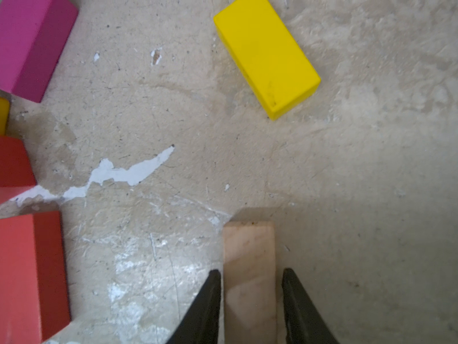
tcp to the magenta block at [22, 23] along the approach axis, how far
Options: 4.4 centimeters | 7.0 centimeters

7.0 centimeters

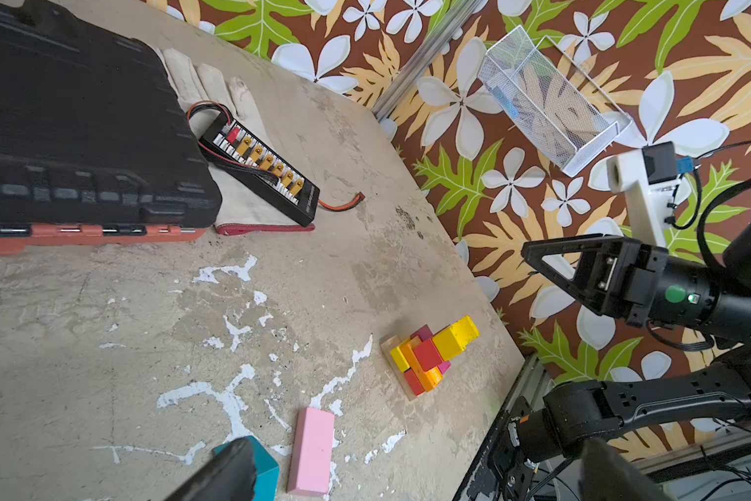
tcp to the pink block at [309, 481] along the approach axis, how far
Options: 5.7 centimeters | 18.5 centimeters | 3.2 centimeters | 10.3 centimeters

10.3 centimeters

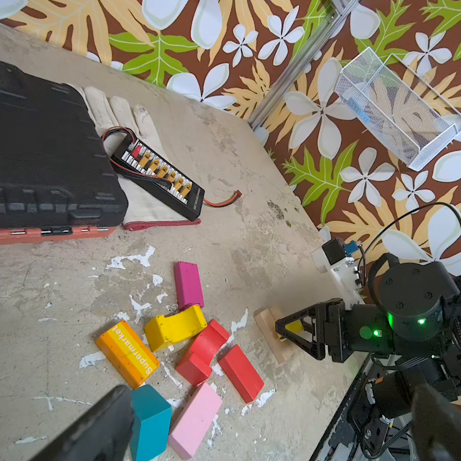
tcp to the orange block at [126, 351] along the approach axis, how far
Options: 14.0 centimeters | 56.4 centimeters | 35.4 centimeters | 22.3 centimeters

14.0 centimeters

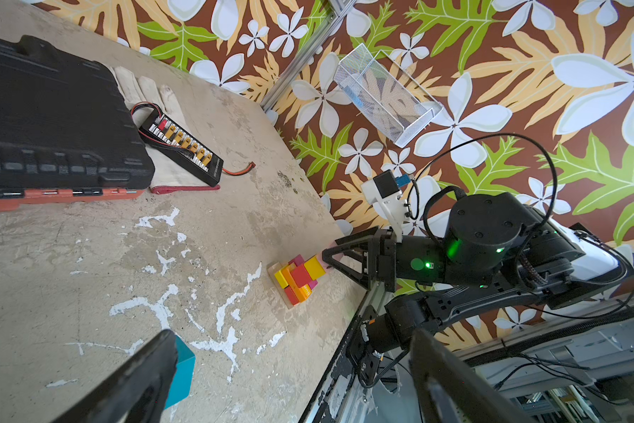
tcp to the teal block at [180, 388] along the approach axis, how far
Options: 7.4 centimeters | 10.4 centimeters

7.4 centimeters

